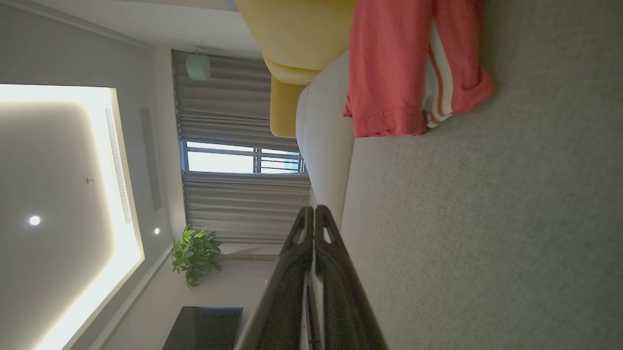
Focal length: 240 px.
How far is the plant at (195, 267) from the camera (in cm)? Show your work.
Physical size ≈ 71.4 cm
Opposite edges: (195, 286), (197, 233)
Apparent size = √((197 − 195)² + (286 − 233)²) = 53 px
Distance = focal length × physical size / apparent size = 240 × 71.4 / 53 = 323.3 cm
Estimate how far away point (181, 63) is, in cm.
321.5
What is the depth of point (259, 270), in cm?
359.3
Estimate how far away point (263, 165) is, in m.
3.994
